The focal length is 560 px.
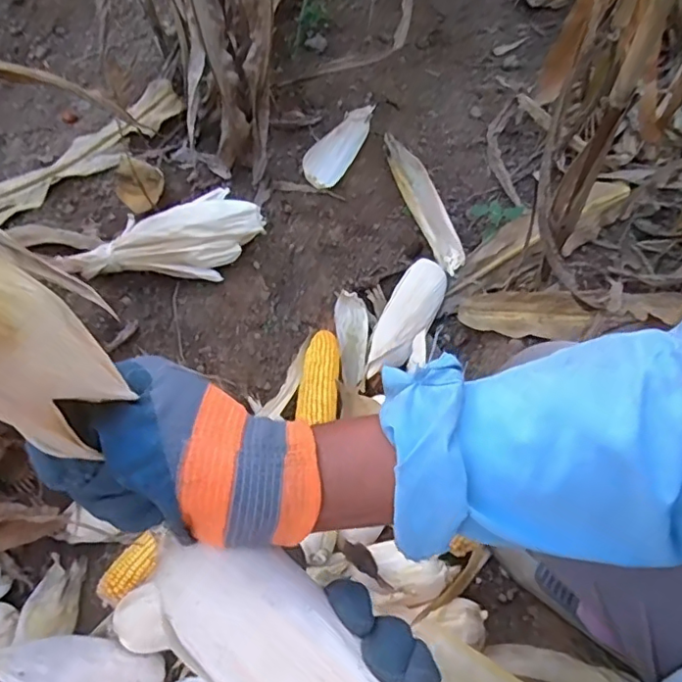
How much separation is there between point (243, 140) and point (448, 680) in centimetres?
75.1

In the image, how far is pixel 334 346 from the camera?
2.575ft

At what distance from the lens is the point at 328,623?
260 millimetres

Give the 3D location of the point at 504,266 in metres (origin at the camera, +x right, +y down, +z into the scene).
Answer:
(0.247, -0.114, 0.846)

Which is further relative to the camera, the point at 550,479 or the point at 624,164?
the point at 624,164

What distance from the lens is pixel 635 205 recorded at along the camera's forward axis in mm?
815

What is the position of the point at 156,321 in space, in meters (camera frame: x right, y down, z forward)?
(-0.266, -0.027, 0.803)

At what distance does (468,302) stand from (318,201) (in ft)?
0.954

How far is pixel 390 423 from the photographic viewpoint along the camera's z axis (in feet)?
0.838

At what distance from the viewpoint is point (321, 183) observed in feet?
2.897

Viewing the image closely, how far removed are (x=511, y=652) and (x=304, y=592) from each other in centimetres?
48.1

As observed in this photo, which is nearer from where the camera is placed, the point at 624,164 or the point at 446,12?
the point at 624,164

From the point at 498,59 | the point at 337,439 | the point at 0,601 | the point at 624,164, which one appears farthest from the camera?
the point at 498,59

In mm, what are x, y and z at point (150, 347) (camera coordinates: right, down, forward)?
(-266, 9, 781)

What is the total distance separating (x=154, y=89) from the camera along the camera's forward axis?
92.6cm

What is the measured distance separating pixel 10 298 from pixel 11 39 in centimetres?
126.7

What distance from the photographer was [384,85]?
0.980 m

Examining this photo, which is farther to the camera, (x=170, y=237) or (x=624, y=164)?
(x=624, y=164)

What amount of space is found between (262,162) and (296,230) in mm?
123

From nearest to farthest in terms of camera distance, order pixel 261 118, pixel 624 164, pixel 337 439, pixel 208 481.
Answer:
1. pixel 208 481
2. pixel 337 439
3. pixel 261 118
4. pixel 624 164

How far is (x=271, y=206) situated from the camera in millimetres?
891

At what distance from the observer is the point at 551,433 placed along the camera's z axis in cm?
25.4

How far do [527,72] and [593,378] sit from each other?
98.2 cm
